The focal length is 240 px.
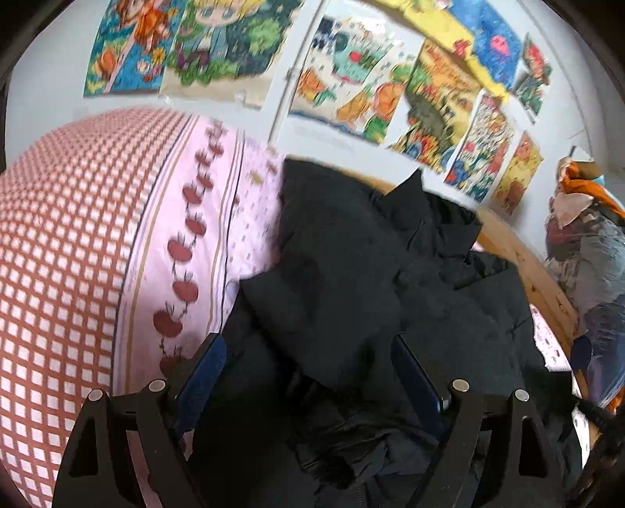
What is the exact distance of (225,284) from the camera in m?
0.16

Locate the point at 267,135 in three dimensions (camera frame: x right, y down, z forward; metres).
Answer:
(-0.097, -0.322, 0.496)

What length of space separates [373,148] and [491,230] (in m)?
0.52

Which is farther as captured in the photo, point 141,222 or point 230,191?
point 230,191

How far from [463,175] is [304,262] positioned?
2.566 ft

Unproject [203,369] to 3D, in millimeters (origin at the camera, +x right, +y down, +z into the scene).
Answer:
(-42, 39, 83)

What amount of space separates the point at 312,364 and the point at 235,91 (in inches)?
21.60

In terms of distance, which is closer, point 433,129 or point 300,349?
point 300,349

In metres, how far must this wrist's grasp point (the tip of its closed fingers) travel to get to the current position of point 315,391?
0.04

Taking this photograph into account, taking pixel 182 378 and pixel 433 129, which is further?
pixel 433 129

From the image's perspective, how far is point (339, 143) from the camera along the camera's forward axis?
541 millimetres

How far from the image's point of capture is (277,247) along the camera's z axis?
0.734 ft

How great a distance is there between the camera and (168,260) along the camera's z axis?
13.2cm

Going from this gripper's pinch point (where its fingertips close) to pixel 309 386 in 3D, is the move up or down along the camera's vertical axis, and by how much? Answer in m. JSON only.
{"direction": "down", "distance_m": 0.038}

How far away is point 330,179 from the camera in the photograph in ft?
0.99

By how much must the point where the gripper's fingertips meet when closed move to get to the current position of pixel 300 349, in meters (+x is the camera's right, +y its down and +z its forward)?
(-0.005, 0.015, 0.020)

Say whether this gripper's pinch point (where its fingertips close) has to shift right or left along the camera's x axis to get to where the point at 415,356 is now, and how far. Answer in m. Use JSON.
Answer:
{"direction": "right", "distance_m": 0.044}

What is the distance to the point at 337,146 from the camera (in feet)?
1.80

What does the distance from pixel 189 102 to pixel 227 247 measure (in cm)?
46.5

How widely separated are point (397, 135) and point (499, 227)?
1.591ft

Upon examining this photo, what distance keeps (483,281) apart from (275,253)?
37.3 centimetres

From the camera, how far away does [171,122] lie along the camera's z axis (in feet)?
0.61

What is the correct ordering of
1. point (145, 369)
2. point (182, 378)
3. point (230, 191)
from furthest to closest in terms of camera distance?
point (230, 191) > point (145, 369) > point (182, 378)

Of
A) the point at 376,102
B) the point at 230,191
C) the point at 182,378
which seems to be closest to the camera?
the point at 182,378

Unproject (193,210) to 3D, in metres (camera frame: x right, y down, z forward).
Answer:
(-0.087, -0.047, 0.163)

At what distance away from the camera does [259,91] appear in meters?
0.41

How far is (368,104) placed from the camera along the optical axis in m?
0.47
